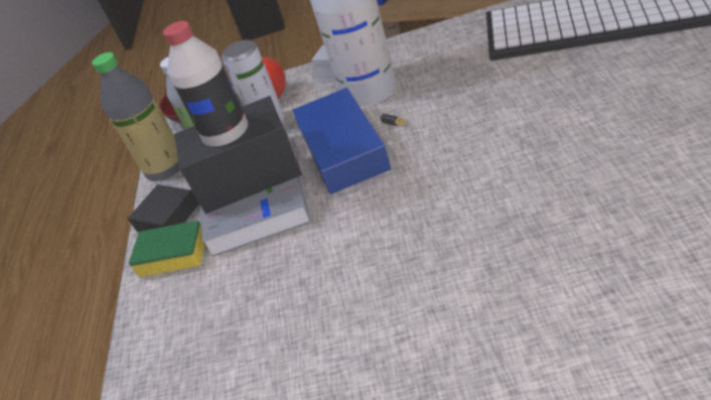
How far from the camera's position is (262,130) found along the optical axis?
78.1cm

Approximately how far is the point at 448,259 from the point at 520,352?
5.42 inches

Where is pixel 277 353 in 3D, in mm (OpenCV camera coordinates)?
(-82, 161, 668)

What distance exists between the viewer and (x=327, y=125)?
0.872 m

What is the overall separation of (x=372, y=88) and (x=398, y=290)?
0.360 m

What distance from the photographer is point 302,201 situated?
79.0cm

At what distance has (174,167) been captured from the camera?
0.948m

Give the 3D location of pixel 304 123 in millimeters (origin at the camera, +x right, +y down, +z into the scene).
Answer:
(-71, -107, 889)

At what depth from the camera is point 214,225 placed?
79.9 centimetres

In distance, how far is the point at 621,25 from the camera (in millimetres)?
912

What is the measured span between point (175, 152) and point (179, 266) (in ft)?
0.729

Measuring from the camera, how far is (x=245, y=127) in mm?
790

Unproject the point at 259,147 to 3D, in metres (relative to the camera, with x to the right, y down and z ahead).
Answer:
(-0.119, -0.064, 0.782)

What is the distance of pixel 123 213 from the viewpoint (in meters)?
2.345

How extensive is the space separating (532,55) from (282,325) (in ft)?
1.788

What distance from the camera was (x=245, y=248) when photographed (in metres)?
0.797

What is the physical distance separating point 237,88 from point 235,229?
24.4 centimetres

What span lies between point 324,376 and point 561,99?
0.485m
